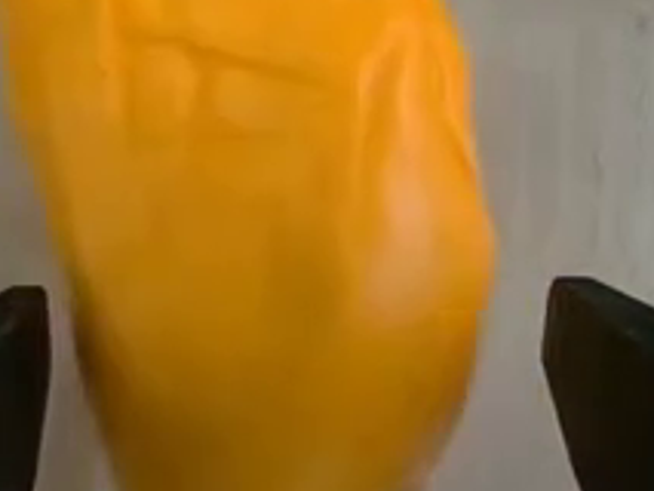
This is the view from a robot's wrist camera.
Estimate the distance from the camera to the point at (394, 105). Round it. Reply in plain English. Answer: The depth is 9 cm.
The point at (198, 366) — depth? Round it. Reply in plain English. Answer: That's 9 cm.
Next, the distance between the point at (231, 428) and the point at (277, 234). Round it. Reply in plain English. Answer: roughly 2 cm
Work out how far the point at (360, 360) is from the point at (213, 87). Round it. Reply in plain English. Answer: Close to 3 cm.
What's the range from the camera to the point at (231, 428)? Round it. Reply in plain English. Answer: The depth is 9 cm.
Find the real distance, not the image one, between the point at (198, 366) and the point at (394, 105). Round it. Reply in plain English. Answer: About 3 cm apart.
